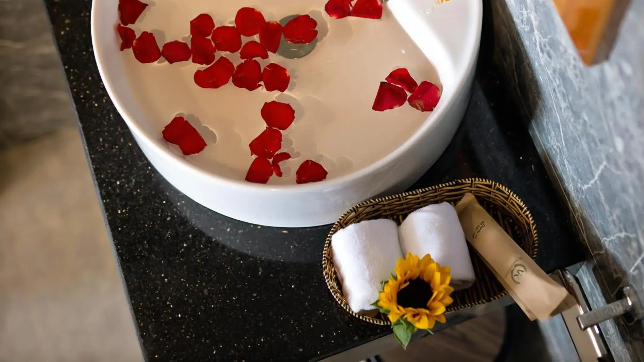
the white towel at pixel 366,260 / the white vessel sink at pixel 408,3 distance: 0.30 meters
the white vessel sink at pixel 408,3 depth estimate: 1.13 meters
the wicker basket at pixel 441,194 distance to camera: 1.07 meters
the beige toiletry packet at pixel 511,262 depth estimate: 1.01 meters
depth gap pixel 113,160 vs the white towel at pixel 366,260: 0.15 meters
distance between the wicker basket at pixel 441,194 and pixel 113,160: 0.39 meters
